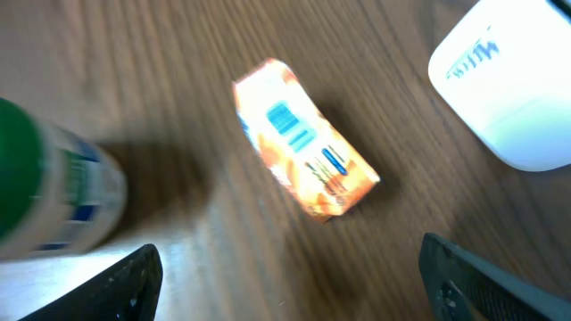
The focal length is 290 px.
(1) What is the current distance between the fingertips and the green cap (centimeters)? Round it.
Solution: ~11cm.
